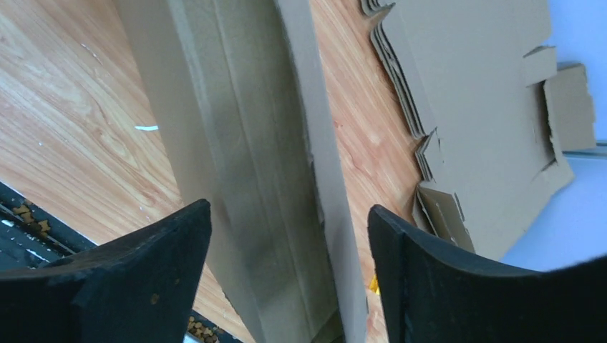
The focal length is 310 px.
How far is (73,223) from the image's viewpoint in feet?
0.85

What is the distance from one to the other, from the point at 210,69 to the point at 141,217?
21.1 centimetres

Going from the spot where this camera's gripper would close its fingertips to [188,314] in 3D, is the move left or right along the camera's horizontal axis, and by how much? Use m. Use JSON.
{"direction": "left", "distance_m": 0.037}

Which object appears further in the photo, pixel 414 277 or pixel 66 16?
pixel 66 16

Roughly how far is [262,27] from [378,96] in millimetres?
300

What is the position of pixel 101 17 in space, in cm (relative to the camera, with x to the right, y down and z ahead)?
(-16.5, -12.6, 25.2)

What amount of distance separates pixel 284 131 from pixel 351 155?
260mm

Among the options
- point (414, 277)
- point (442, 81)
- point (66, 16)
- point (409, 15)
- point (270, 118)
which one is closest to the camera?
point (414, 277)

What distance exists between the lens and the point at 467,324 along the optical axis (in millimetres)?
60

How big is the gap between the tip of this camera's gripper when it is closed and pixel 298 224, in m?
0.01

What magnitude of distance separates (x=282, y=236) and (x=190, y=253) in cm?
4.8

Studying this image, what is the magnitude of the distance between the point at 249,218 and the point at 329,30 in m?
0.29

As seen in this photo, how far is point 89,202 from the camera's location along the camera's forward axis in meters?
0.26

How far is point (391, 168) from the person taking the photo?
0.43m

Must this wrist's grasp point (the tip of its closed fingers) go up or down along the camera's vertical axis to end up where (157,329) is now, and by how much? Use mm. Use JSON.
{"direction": "down", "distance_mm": 31}

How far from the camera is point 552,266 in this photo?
0.55 metres

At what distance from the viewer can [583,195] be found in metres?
0.60

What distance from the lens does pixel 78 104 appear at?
0.824 ft

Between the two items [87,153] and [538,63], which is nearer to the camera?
[87,153]

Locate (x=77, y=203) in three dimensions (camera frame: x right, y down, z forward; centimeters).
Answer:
(-19.0, 2.9, 25.9)

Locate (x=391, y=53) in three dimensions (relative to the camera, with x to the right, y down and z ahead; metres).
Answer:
(0.111, -0.142, 0.375)

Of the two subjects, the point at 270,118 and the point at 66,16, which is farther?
the point at 66,16

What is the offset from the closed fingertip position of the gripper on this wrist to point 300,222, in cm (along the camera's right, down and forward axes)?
(0.6, 0.9, 0.6)

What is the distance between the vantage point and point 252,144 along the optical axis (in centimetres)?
13.9

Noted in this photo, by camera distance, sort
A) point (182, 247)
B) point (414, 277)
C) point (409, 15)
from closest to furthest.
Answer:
point (414, 277) < point (182, 247) < point (409, 15)

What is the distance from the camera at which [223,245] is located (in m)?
0.17

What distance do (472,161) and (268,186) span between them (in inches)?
18.57
